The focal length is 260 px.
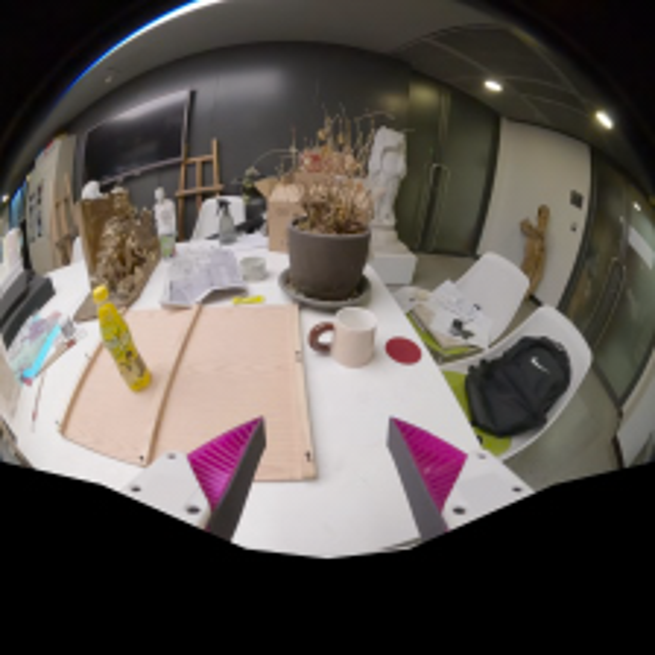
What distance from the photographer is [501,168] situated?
259.5cm

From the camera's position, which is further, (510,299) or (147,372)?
(510,299)

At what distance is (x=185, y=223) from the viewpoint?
2.288 m

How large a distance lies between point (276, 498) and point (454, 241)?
3.988 m

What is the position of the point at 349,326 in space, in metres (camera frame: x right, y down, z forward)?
(0.047, -0.002, 0.563)

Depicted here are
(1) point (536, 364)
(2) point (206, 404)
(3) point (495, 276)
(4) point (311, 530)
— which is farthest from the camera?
(3) point (495, 276)

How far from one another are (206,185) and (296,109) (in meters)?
1.209

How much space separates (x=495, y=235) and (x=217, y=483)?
4.364 m

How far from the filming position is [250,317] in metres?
0.634

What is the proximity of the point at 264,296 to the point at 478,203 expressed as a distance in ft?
12.471

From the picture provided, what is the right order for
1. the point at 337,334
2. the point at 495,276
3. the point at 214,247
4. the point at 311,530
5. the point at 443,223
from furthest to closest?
the point at 443,223 → the point at 495,276 → the point at 214,247 → the point at 337,334 → the point at 311,530

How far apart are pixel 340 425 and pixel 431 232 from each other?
11.406 feet

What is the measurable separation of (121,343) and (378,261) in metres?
2.269

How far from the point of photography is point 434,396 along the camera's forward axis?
48.3 centimetres

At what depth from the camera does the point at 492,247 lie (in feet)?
10.849

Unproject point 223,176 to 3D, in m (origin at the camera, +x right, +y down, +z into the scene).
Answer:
(-1.043, -1.499, 2.081)

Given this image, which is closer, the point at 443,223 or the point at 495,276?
the point at 495,276

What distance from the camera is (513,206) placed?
2670 millimetres

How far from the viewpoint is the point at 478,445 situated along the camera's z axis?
38.5cm

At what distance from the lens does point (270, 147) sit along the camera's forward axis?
6.641 ft

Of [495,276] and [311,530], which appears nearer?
[311,530]

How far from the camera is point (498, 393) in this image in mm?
742

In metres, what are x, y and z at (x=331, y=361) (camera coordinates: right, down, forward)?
(0.009, 0.073, 0.544)
